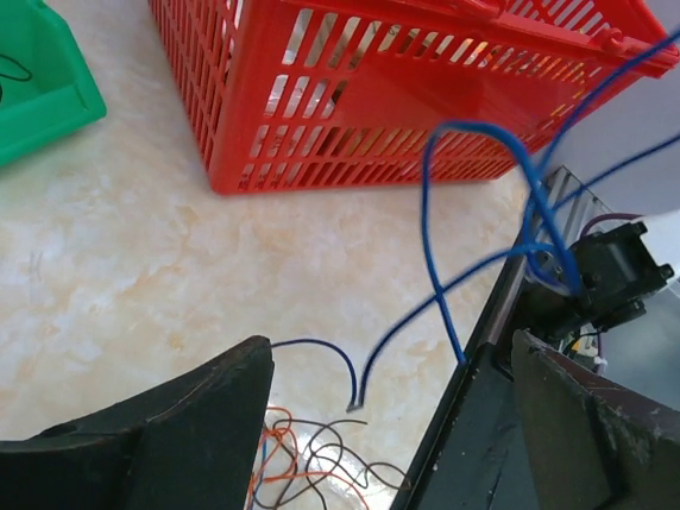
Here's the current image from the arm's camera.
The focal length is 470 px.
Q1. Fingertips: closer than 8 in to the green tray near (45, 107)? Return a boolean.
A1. false

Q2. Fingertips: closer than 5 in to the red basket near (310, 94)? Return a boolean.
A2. false

